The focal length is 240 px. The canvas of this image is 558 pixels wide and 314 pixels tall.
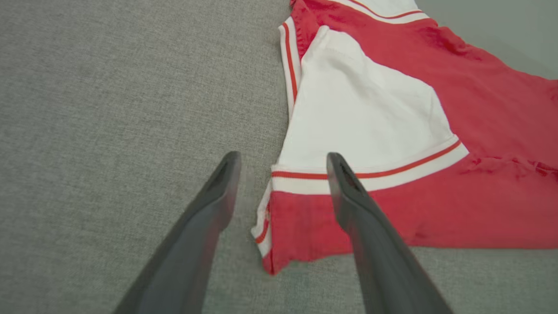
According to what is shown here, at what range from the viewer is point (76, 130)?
12.4 cm

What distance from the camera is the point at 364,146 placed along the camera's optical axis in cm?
17.1

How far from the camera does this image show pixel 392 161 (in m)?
0.171

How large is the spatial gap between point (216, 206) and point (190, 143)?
0.075 meters

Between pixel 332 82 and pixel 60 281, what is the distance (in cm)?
19.5

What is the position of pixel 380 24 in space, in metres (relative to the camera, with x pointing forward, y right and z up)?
(0.231, 0.103, 0.135)

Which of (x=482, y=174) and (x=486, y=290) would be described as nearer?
(x=486, y=290)

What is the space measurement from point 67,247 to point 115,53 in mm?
117

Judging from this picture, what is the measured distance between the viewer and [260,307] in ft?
0.417

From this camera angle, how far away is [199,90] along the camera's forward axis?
15.3cm

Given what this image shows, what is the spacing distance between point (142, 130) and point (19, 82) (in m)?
0.075

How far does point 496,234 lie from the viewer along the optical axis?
0.183 meters

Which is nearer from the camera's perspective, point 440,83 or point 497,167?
point 497,167

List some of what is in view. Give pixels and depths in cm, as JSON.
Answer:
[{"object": "garment", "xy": [450, 207], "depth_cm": 17.6}]

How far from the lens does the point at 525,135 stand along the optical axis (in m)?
0.236

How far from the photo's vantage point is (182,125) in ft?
0.466

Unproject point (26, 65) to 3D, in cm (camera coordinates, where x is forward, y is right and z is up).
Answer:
(12.7, -15.0, 5.4)
